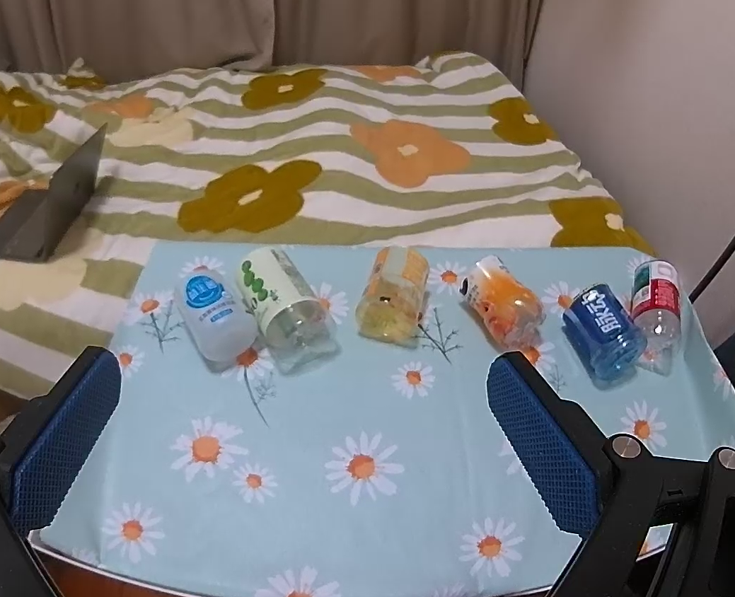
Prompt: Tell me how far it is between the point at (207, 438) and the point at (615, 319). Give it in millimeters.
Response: roughly 398 millimeters

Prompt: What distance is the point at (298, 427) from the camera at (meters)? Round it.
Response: roughly 0.37 meters

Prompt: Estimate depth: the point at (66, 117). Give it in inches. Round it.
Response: roughly 35 inches

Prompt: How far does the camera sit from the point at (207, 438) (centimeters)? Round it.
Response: roughly 35 centimeters

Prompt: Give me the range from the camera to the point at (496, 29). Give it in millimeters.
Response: roughly 1360 millimeters

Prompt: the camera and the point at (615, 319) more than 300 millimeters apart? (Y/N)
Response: Y

